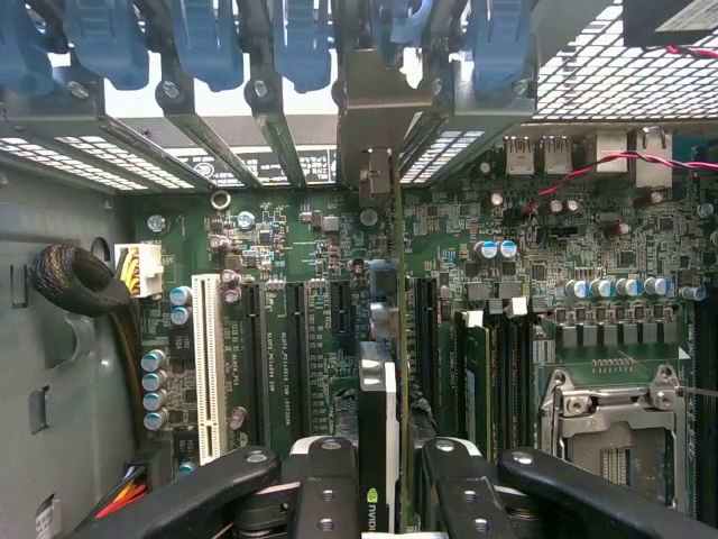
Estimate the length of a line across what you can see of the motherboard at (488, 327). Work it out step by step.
Actual size ≈ 27.4 cm
Edge pixels: (142, 301), (693, 343)
Size in pixels = √((693 - 142)² + (343 - 301)²) = 553 px
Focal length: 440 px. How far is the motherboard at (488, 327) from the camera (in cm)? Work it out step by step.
Distance from the camera = focal length · actual size / size in pixels = 440 · 27.4 / 553 = 21.8 cm
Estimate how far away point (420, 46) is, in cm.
10.2
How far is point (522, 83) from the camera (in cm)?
10.4
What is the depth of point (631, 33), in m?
0.087
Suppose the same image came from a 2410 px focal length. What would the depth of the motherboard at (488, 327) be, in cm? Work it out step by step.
Distance from the camera = focal length · actual size / size in pixels = 2410 · 27.4 / 553 = 119.4 cm
